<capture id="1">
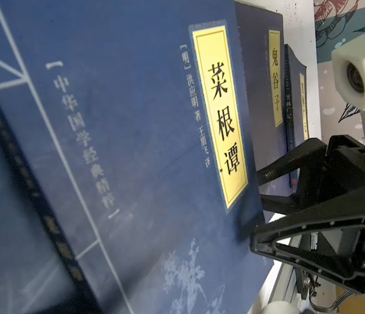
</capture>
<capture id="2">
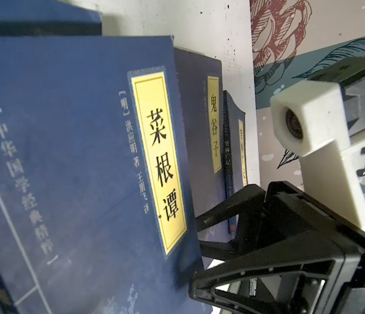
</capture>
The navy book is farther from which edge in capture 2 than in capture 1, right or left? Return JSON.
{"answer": "right"}
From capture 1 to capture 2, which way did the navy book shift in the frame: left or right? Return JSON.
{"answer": "left"}
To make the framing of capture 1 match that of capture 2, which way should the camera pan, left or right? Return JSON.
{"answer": "right"}
